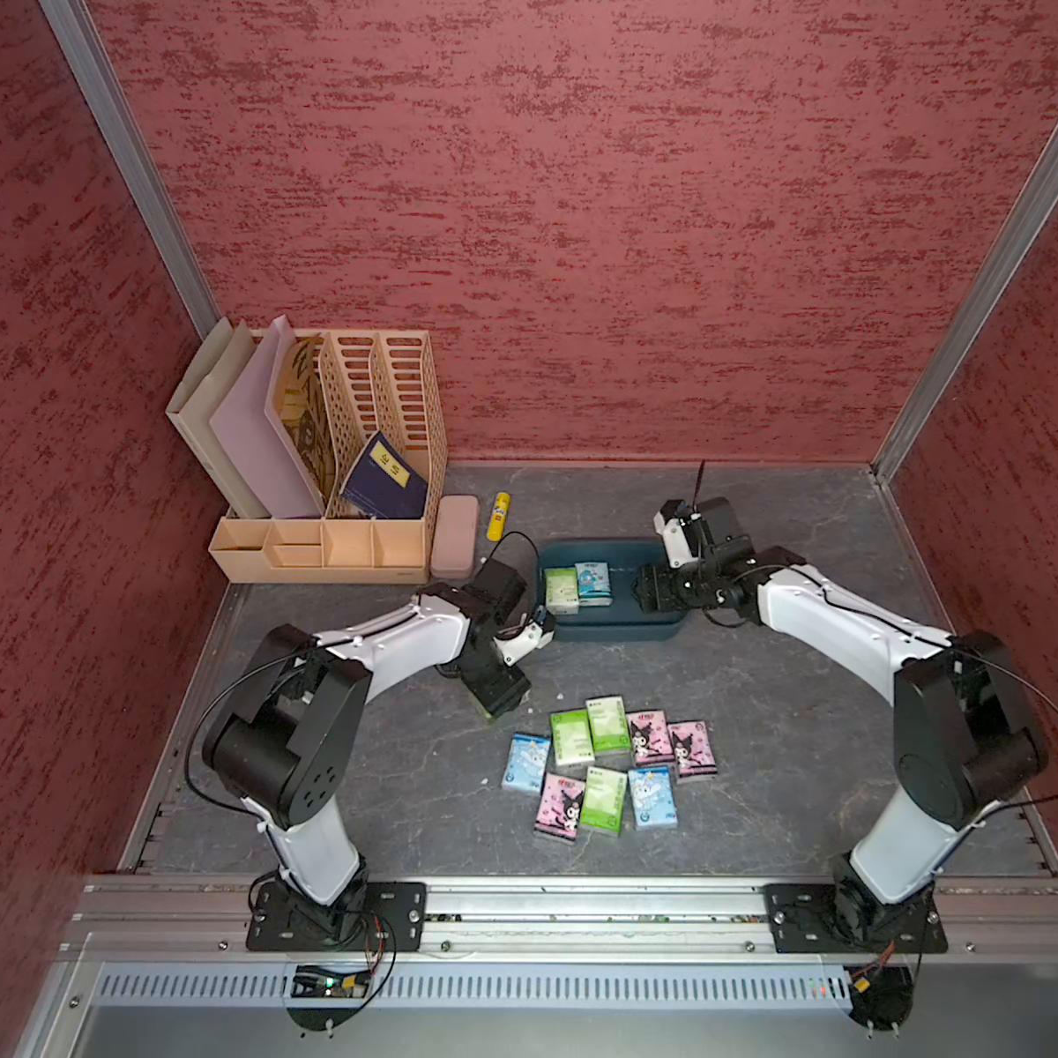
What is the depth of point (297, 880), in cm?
60.5
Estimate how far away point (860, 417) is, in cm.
119.7
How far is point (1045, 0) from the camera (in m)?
0.716
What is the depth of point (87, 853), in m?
0.779
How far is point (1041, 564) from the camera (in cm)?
88.2
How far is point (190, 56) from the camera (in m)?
0.756
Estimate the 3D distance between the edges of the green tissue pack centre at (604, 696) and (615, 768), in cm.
9.7
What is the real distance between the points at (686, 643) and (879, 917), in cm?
42.8
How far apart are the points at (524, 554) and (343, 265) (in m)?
0.533
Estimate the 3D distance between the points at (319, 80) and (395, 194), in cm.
14.9
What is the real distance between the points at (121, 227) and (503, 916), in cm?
99.7
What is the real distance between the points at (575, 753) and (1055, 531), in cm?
71.1
